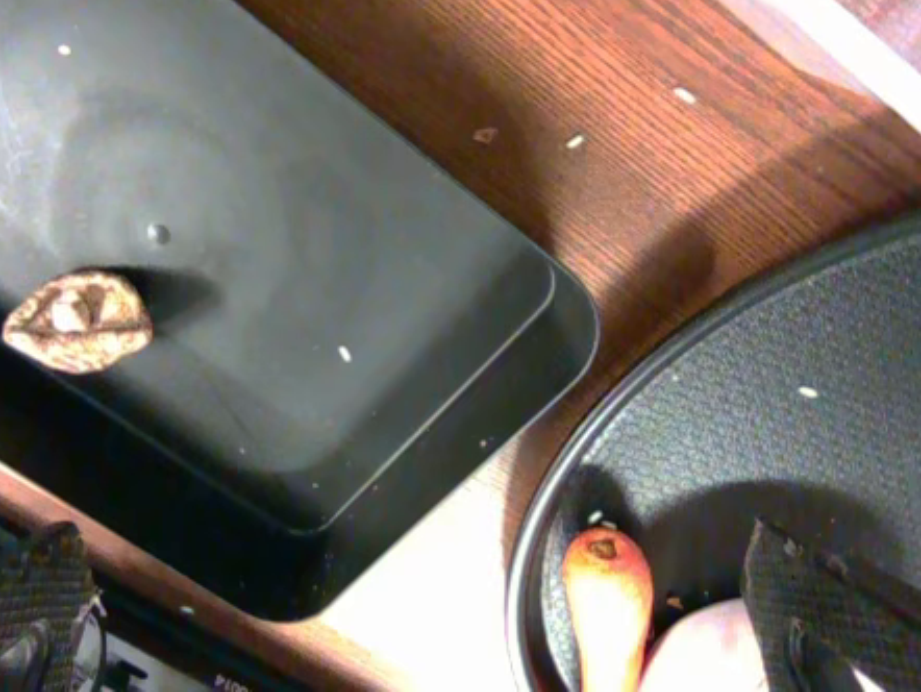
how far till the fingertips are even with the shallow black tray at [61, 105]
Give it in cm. 16.4 cm
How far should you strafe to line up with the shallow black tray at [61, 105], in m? 0.122 m to the left
